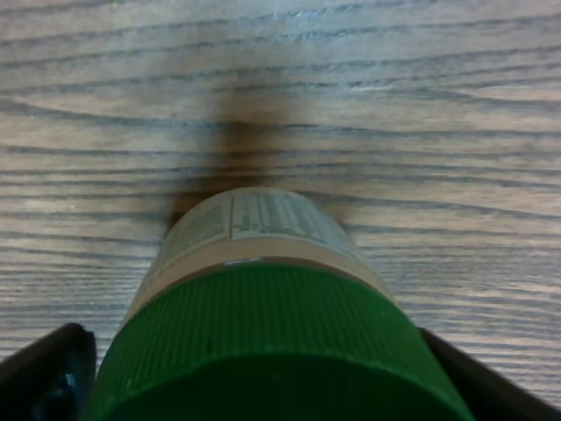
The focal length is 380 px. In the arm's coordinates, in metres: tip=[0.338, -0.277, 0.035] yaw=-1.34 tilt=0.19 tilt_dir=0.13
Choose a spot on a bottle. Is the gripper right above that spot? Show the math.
Bottle: pixel (256, 234)
Going straight down, the gripper lands at: (241, 275)
Error right in the picture ≈ 0.003 m
Error up in the picture ≈ 0.029 m
Picture right, in the arm's axes = (cos(yaw), sin(yaw)) = (cos(-1.34), sin(-1.34)) = (0.229, -0.973)
Picture up, in the arm's axes = (-sin(yaw), cos(yaw)) = (0.973, 0.229)
Move = error right × picture right + error up × picture up = 0.003 × (0.229, -0.973) + 0.029 × (0.973, 0.229) = (0.029, 0.004) m
Goal = tip + move = (0.338, -0.277) + (0.029, 0.004) = (0.367, -0.273) m
Distance to move = √(0.029² + 0.004²) = 0.029 m
Lined up (within 0.02 m)? 0.029 ≥ 0.02, so no
